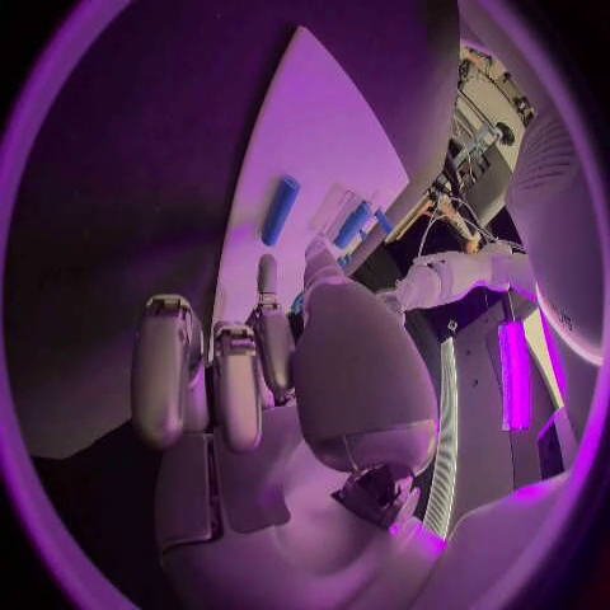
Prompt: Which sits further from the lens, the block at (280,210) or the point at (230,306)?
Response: the point at (230,306)

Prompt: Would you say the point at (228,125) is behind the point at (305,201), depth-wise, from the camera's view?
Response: no

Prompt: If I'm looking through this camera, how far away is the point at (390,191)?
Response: 28 cm

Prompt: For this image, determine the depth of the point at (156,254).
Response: 9 cm

